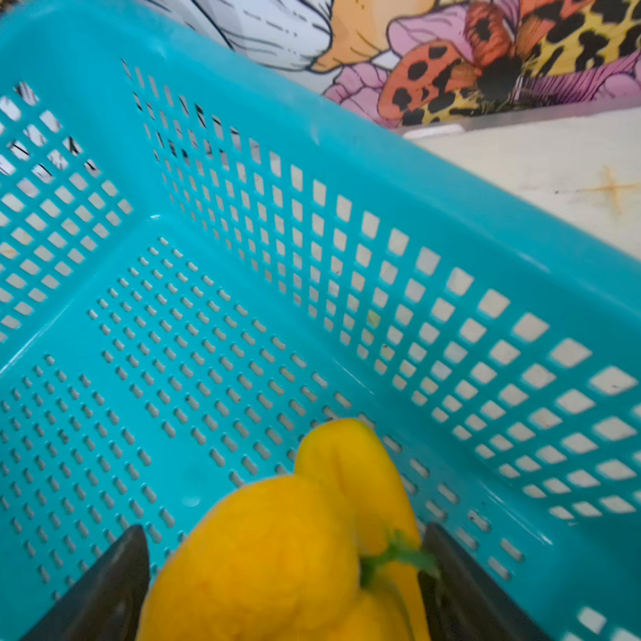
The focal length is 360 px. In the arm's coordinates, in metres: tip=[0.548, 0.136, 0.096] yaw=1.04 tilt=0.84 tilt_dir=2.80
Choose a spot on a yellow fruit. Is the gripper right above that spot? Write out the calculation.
Yellow fruit: pixel (341, 455)
Spot straight below the gripper: (313, 518)
Error right in the picture ≈ 0.016 m
Error up in the picture ≈ 0.024 m
Picture right, in the arm's axes = (cos(yaw), sin(yaw)) = (cos(1.04), sin(1.04)) = (0.506, 0.862)
Picture up, in the arm's axes = (-sin(yaw), cos(yaw)) = (-0.862, 0.506)
Move = error right * picture right + error up * picture up = 0.016 * (0.506, 0.862) + 0.024 * (-0.862, 0.506) = (-0.013, 0.026) m
Goal = tip + move = (0.548, 0.136) + (-0.013, 0.026) = (0.535, 0.162) m
Distance to move = sqrt((-0.013)^2 + 0.026^2) = 0.029 m
Lined up (within 0.02 m)? 0.029 >= 0.02, so no
